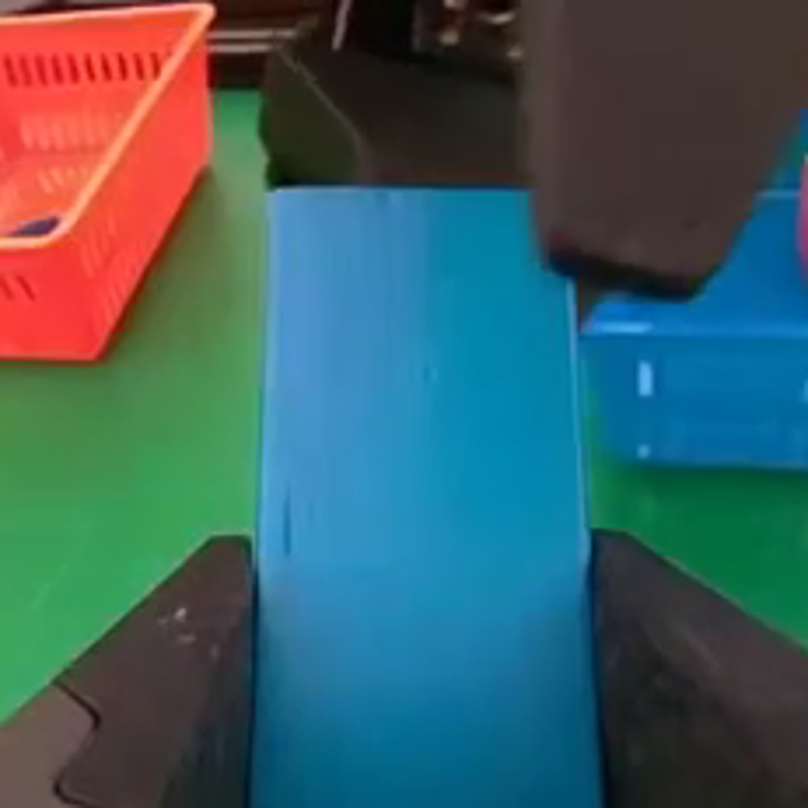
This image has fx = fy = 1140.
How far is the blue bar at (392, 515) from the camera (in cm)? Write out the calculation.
Physical size ≈ 2.9 cm
Edge pixels: (257, 512), (585, 520)
Size in pixels = √((585 − 257)² + (520 − 512)²) = 328 px
Depth = focal length × physical size / size in pixels = 1140 × 2.9 / 328 = 10.1 cm
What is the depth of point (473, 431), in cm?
10.3
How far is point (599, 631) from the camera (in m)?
0.094
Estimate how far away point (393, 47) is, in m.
0.171
